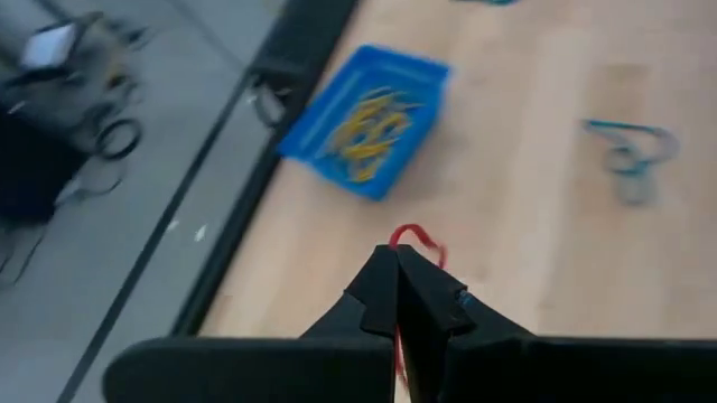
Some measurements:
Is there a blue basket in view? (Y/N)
Y.
